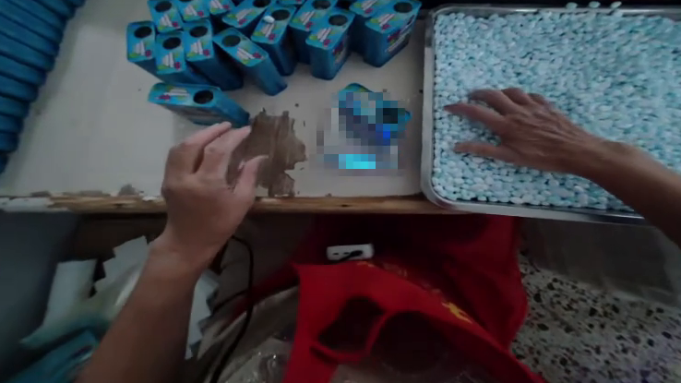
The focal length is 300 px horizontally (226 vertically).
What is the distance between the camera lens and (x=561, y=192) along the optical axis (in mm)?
343

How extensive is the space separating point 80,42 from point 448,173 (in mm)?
628

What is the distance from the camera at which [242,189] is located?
0.301 m

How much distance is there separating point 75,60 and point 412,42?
533 millimetres

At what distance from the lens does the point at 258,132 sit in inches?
15.88

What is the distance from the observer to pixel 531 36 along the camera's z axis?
36.5cm

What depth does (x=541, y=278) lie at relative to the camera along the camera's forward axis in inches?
42.19

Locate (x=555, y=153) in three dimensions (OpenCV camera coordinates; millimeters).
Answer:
(222, -53, 298)

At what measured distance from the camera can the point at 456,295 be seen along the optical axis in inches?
16.47

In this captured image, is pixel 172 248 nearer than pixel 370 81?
Yes

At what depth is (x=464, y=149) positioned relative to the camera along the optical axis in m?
0.347

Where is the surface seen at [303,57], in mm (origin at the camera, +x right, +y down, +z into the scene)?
(-56, -266, 397)

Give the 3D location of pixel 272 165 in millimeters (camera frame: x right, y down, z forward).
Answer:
(-91, -48, 395)

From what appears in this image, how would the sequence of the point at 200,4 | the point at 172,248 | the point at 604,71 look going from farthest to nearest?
the point at 604,71 > the point at 200,4 > the point at 172,248

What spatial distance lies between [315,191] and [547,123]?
28.9 cm

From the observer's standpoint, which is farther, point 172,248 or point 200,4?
point 200,4

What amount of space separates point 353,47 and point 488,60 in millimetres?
196

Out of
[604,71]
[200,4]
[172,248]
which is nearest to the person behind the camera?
[172,248]

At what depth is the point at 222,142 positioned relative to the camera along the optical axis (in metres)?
0.265

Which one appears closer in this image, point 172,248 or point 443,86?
point 172,248

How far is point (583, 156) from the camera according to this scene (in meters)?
0.285

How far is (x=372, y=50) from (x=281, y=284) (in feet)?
1.278

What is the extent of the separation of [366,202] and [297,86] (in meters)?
0.240
